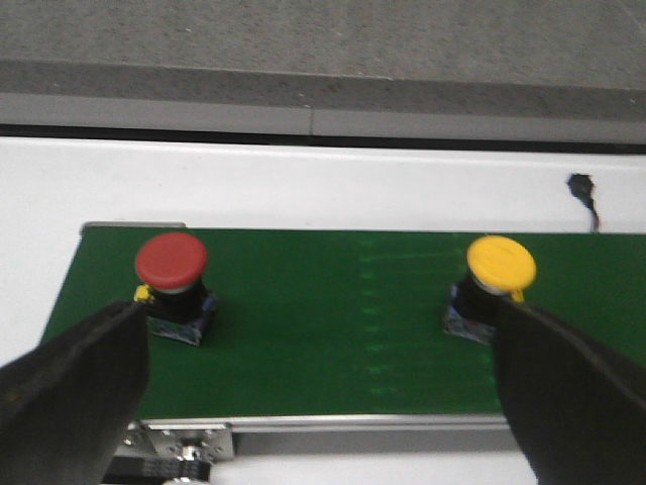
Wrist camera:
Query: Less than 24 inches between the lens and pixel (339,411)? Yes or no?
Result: yes
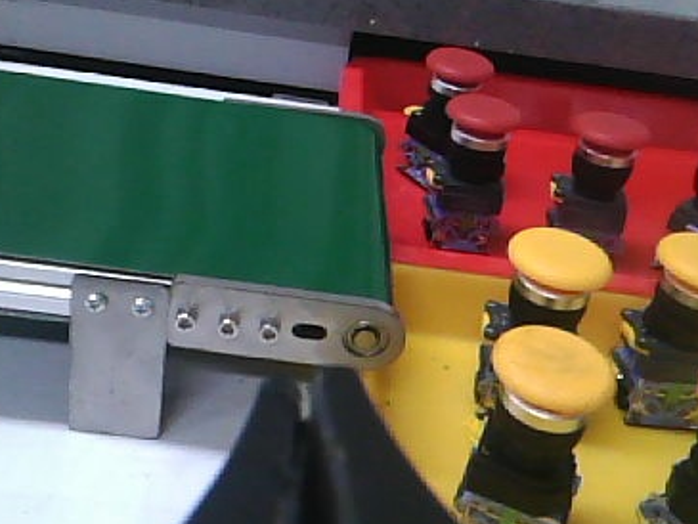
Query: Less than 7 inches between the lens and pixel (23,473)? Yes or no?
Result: no
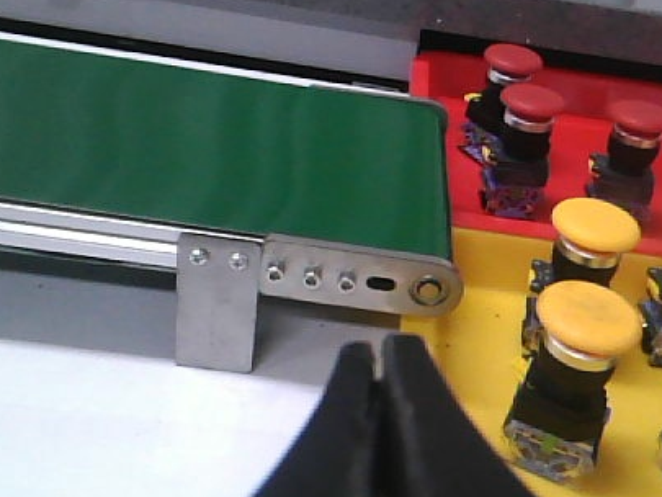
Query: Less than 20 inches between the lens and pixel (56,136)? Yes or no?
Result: yes
